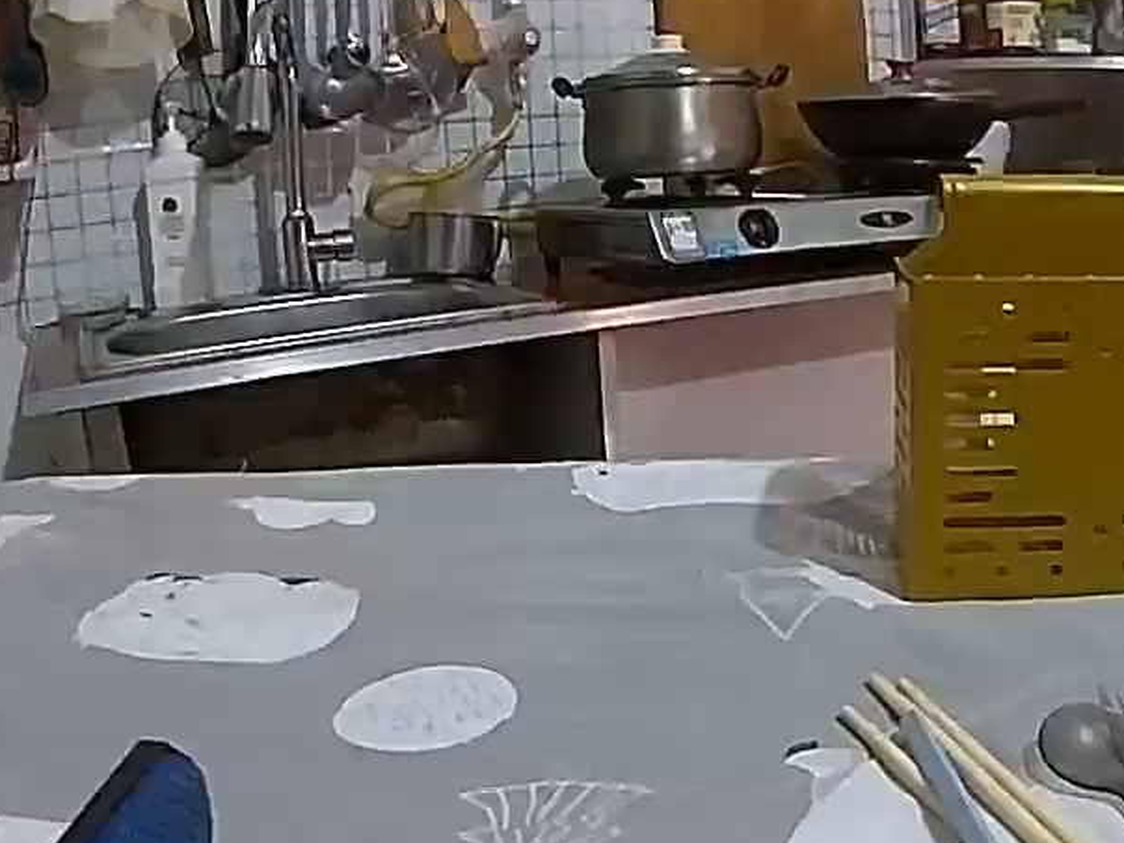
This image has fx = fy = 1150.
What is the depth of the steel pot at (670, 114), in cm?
153.6
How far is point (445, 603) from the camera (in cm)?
45.6
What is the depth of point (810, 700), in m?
0.373
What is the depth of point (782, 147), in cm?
192.9
